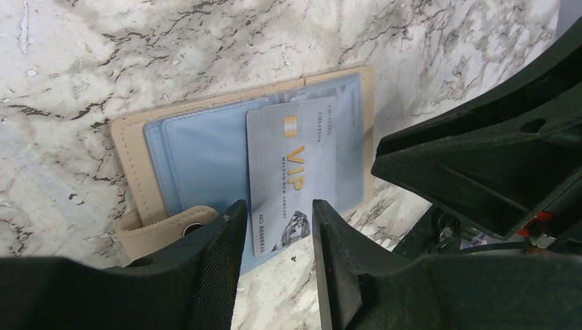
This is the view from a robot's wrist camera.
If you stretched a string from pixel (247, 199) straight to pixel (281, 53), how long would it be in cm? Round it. 8 cm
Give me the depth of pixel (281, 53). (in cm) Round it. 16 cm
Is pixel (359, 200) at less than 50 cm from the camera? Yes
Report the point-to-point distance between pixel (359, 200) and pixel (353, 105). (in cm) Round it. 7 cm
